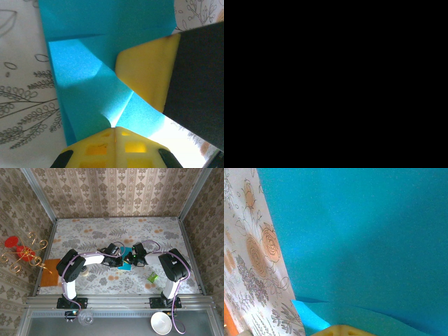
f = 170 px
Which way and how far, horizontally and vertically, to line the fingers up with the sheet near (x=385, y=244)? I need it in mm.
right 15 millimeters; up 55 millimeters
